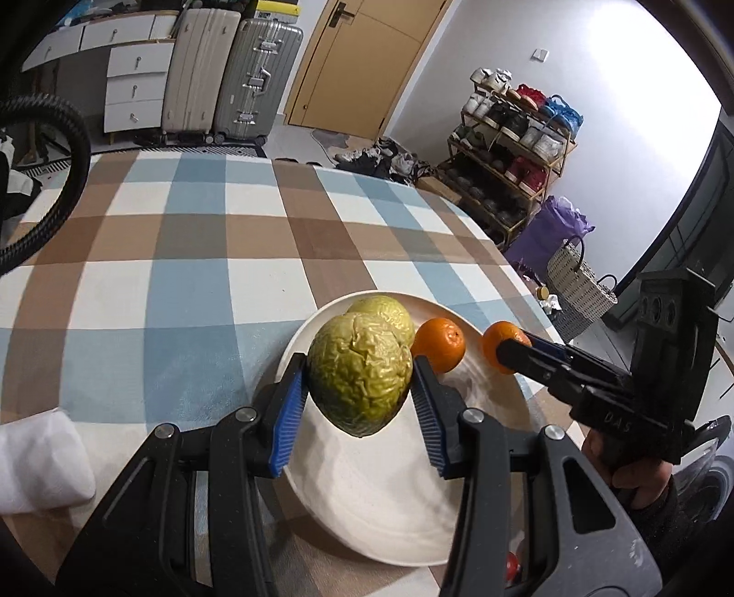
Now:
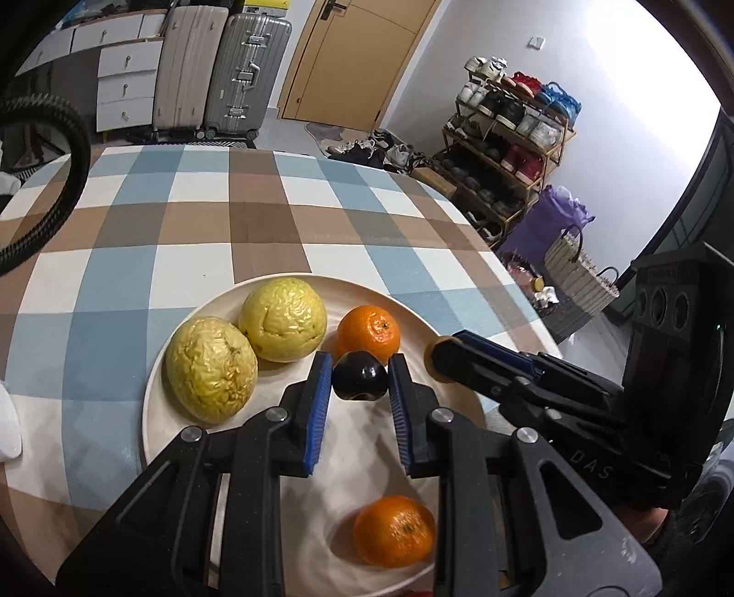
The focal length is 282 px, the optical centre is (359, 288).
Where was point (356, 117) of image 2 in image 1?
[361, 124]
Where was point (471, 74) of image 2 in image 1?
[477, 85]
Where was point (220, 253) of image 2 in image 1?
[292, 268]
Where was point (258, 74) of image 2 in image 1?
[269, 80]
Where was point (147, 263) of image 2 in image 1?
[221, 277]
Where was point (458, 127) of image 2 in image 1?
[464, 137]
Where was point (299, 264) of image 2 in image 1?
[364, 280]
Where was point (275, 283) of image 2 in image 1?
[375, 301]
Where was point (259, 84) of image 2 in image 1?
[270, 90]
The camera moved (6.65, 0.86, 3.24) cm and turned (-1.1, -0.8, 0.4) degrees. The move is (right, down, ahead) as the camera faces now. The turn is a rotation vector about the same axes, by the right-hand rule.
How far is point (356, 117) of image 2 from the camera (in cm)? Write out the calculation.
In image 1: (361, 124)
Lens distortion: too large to triangulate
Estimated depth ≈ 232.4 cm
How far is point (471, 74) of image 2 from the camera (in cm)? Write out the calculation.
In image 1: (477, 85)
Lens distortion: too large to triangulate
Estimated depth ≈ 135.0 cm
